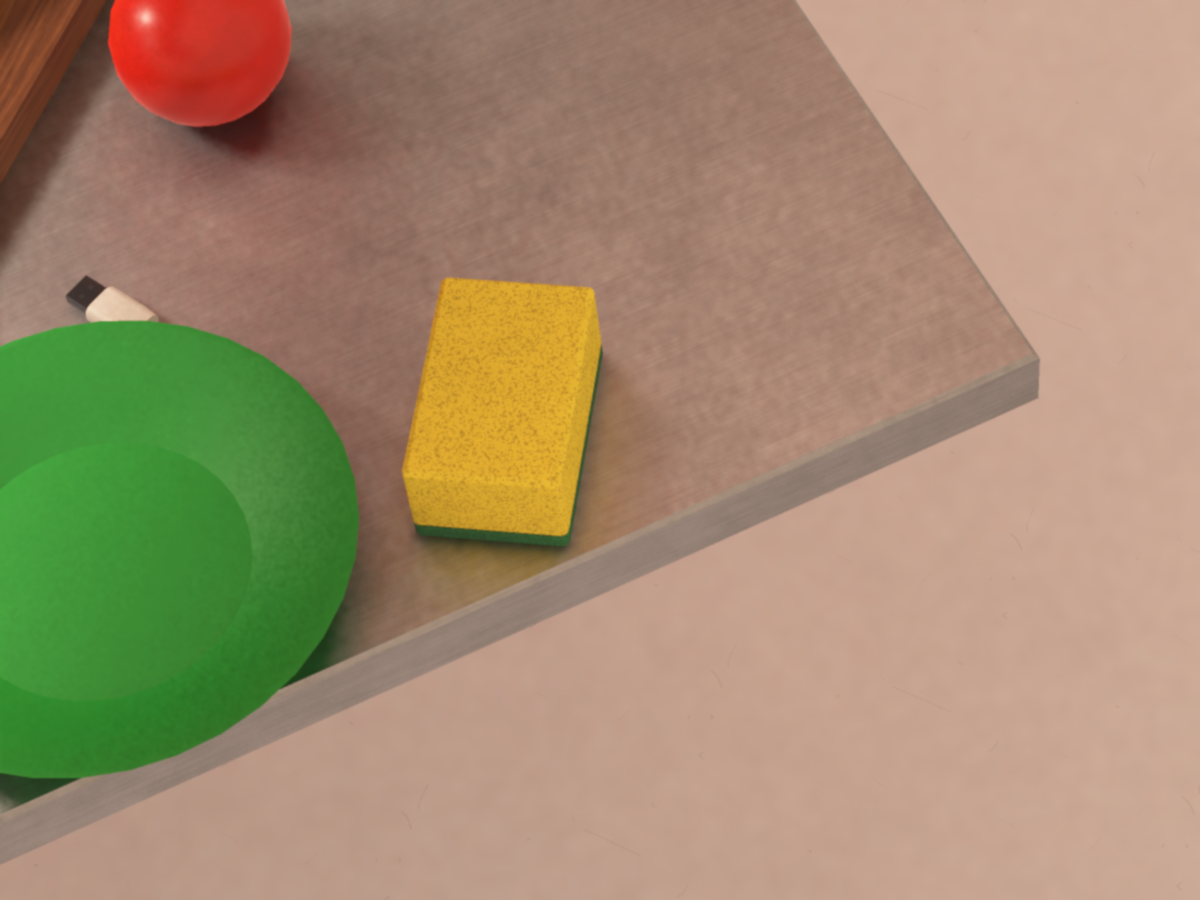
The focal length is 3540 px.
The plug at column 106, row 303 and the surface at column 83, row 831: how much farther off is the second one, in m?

around 0.63 m

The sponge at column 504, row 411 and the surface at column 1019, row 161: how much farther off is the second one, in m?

around 0.91 m

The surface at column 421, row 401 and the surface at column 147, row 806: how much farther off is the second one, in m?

around 0.71 m

